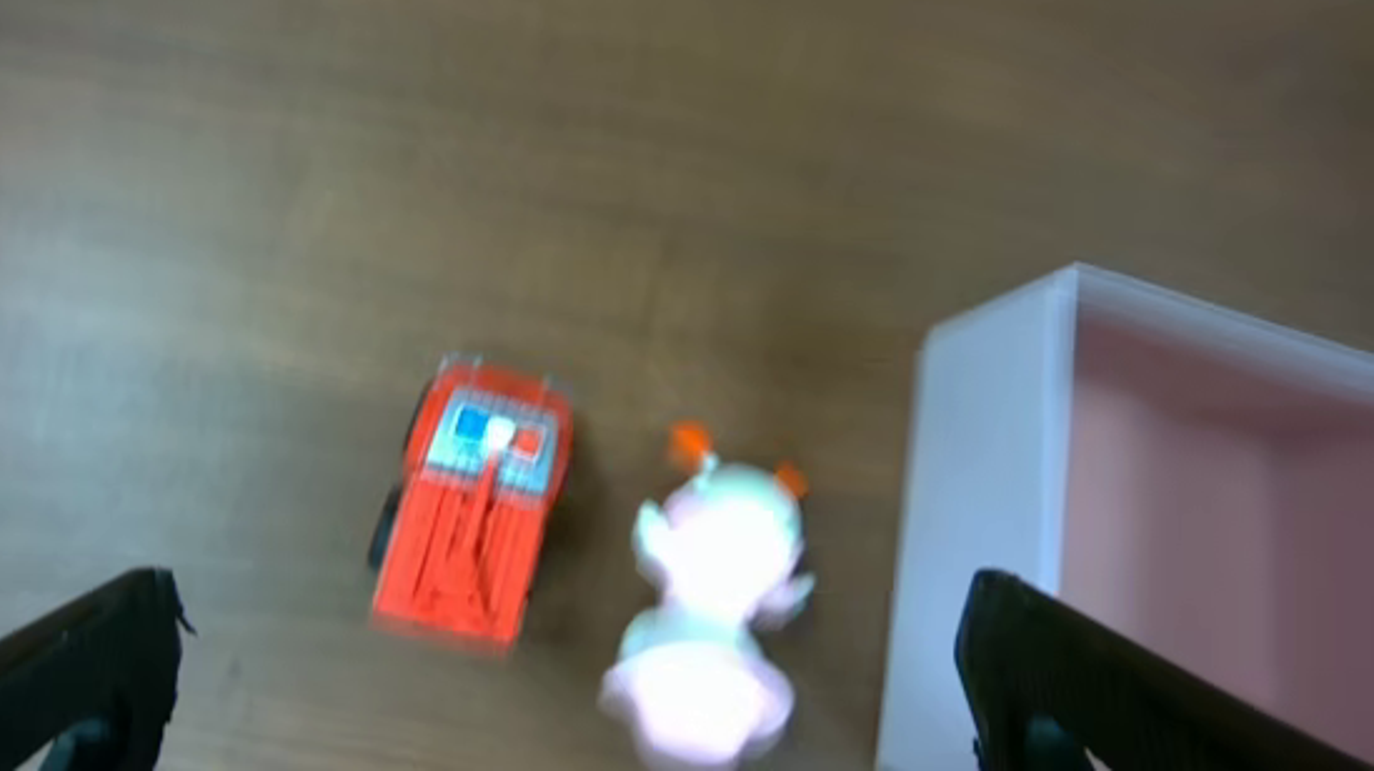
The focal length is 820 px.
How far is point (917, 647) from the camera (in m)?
0.32
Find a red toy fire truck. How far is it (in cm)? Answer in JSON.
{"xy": [454, 554], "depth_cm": 25.4}
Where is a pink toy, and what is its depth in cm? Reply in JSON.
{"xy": [704, 699], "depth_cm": 27.2}
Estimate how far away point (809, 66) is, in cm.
42.8
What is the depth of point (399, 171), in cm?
37.0
